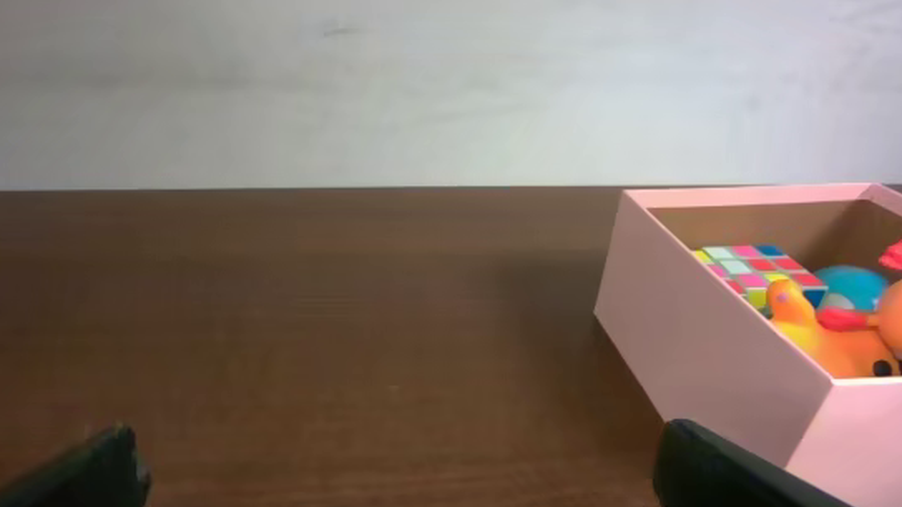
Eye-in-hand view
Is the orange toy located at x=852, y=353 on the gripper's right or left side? From the hand's current position, the orange toy located at x=852, y=353 is to the right.
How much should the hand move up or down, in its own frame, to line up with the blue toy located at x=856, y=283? In the end effector's frame, the vertical correction needed to align with the blue toy located at x=856, y=283 is 3.7 inches down.
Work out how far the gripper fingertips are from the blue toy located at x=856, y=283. The straight-line distance between the gripper tips and the blue toy located at x=856, y=283 is 15.3 inches.
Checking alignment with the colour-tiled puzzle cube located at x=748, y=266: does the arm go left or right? For alignment with the colour-tiled puzzle cube located at x=748, y=266, the direction of travel is right.
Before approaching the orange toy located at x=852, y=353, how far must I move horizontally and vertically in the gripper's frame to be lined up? Aligning the claw with the orange toy located at x=852, y=353 in the tool frame takes 9.5 inches right and 3.9 inches down.
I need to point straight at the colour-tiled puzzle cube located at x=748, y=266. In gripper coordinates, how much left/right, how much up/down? The sideways and vertical offset from the gripper's axis to the colour-tiled puzzle cube located at x=748, y=266 is 9.2 inches right and 3.6 inches down.
